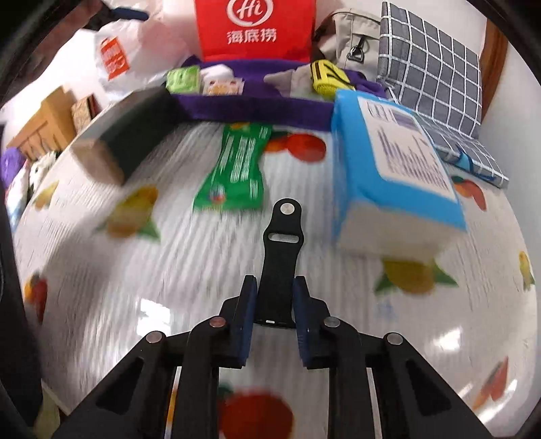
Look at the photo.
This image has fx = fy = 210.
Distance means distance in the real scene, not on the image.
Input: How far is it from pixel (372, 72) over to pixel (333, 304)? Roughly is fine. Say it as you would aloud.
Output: sixteen inches
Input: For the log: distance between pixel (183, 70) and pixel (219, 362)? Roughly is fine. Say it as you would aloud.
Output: fifteen inches
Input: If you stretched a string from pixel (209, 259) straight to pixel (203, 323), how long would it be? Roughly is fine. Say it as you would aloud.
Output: three inches
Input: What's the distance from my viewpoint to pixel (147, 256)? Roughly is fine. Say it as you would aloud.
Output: five inches
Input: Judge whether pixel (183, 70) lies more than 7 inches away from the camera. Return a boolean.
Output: true
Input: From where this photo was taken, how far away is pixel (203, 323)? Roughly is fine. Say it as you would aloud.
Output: three inches
